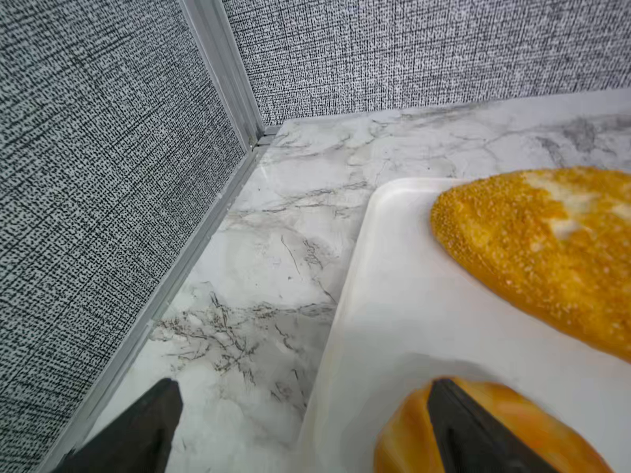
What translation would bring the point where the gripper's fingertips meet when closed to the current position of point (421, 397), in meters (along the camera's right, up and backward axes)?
(0.063, -0.029, -0.051)

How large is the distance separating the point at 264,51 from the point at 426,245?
36.3 cm

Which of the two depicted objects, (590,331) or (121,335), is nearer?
(590,331)

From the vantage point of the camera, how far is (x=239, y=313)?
226 mm

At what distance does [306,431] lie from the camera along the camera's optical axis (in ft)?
0.507

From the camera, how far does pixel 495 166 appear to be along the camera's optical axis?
0.900 ft

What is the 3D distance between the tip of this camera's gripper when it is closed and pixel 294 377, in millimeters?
101

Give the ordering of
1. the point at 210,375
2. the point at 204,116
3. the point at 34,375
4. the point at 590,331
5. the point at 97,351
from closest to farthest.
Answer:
1. the point at 590,331
2. the point at 210,375
3. the point at 34,375
4. the point at 97,351
5. the point at 204,116

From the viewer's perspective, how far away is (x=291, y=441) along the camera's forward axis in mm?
162

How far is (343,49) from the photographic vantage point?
37.6cm

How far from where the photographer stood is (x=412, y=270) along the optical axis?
0.217m

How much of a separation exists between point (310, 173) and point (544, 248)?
0.232 meters

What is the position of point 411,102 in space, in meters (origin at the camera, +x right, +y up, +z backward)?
(0.136, 0.178, -0.390)

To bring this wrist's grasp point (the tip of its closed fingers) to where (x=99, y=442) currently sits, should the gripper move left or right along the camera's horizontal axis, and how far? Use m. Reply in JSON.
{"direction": "left", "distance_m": 0.047}

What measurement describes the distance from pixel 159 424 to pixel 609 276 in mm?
214

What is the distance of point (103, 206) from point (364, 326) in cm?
28.2

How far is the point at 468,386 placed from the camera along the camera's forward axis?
143mm

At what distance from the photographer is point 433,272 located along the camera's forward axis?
0.212m

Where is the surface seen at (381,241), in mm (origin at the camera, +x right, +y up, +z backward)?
(58, -5, -241)

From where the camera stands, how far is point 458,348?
17.6 centimetres

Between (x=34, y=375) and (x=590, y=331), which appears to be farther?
(x=34, y=375)

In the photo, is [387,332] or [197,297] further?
[197,297]

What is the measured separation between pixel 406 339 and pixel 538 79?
35.5cm

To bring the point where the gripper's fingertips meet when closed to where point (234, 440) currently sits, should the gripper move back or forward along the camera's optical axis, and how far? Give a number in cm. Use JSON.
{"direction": "forward", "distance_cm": 7.3}

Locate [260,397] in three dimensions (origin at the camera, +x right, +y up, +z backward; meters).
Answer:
(-0.038, -0.106, -0.181)

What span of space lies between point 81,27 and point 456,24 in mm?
402

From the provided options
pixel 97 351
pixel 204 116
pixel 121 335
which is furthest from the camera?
pixel 204 116
